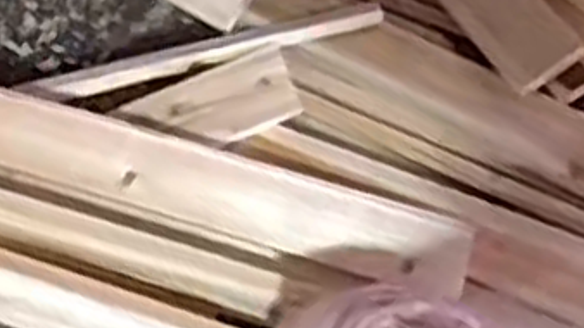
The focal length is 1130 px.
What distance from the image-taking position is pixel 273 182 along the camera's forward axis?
27.30 inches

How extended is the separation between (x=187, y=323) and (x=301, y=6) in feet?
0.83

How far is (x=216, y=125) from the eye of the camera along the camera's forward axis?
29.04 inches

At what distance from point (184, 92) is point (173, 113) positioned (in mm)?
17

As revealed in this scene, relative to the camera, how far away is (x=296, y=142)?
0.74 metres

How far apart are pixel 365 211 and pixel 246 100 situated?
11.4cm

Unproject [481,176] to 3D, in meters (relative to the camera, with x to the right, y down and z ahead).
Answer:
(0.119, 0.008, 0.732)

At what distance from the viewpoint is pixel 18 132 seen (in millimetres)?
691

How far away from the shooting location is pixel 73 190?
0.69 meters

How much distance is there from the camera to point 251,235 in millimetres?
690

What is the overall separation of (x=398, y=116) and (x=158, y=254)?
0.628ft

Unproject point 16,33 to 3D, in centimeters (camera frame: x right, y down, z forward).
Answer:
(-20.6, -9.7, 83.0)

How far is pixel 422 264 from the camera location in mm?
688

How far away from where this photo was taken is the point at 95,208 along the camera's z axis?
690 millimetres

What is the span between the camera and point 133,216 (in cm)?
69.0

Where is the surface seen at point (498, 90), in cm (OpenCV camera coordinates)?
(13.3, -4.8, 74.5)
